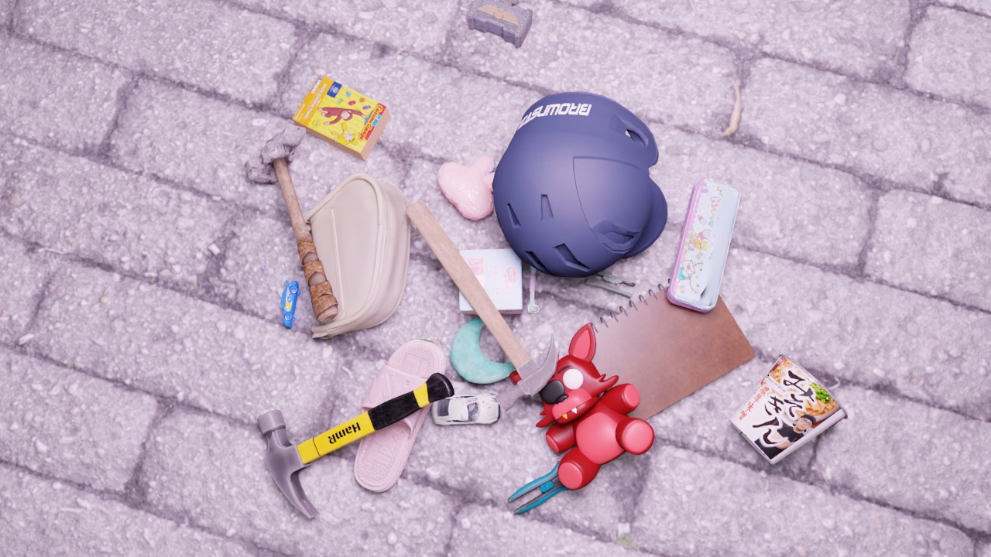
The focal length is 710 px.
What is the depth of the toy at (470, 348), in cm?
109.2
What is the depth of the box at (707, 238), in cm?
109.4
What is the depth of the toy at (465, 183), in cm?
113.3
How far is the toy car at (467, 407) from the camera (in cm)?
108.0
